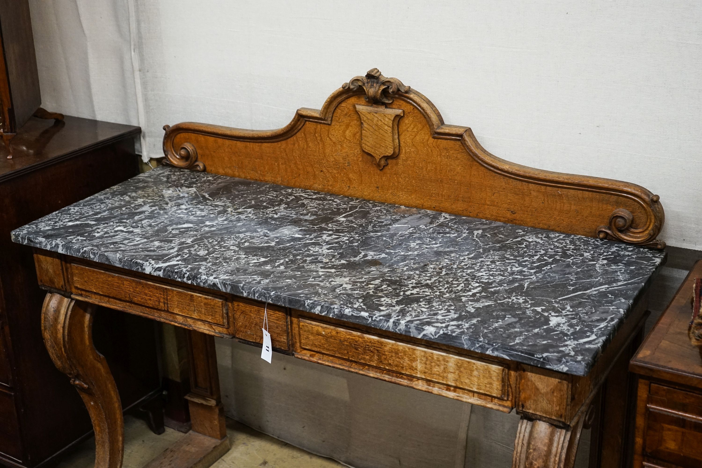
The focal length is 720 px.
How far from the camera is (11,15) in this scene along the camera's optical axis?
2.19m

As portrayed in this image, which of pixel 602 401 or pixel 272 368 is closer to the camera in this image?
pixel 602 401

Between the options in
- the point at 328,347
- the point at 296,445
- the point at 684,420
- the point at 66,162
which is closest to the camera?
the point at 684,420

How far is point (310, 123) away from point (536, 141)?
63cm

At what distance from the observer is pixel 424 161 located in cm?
191

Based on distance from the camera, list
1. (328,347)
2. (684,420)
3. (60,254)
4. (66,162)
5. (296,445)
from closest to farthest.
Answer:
1. (684,420)
2. (328,347)
3. (60,254)
4. (66,162)
5. (296,445)

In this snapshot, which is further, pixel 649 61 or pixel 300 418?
pixel 300 418

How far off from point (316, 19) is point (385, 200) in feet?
1.75

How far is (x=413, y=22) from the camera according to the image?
1.87 meters

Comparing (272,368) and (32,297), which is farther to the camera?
(272,368)

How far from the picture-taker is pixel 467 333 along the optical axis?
1.32m

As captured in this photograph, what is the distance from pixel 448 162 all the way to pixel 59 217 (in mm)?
1038

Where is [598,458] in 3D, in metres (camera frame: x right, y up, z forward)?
(0.65, -0.59, 1.91)

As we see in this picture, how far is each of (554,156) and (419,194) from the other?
1.21 ft

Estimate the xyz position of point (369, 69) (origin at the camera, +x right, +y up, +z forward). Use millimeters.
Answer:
(50, 446, 1964)

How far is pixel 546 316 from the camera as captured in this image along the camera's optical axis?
138cm

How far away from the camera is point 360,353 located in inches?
58.4

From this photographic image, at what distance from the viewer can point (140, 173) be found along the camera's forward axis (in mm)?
2441

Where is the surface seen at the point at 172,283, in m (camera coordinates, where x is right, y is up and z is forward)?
(-0.41, -0.11, 1.67)

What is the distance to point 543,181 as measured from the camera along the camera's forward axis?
1.77m

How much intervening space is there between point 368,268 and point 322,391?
962 millimetres

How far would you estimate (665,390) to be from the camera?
1.28 m

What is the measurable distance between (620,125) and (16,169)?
1581mm
